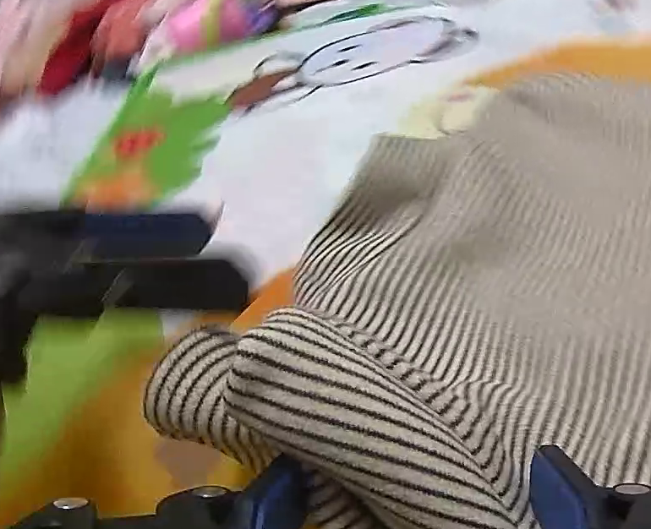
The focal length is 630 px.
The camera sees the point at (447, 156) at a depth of 26.7 cm.
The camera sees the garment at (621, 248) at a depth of 20.8 cm.
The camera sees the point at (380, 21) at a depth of 71.9 cm.
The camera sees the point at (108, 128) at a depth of 61.1 cm.
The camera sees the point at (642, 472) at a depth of 14.0 cm.
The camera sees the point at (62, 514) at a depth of 8.2 cm.
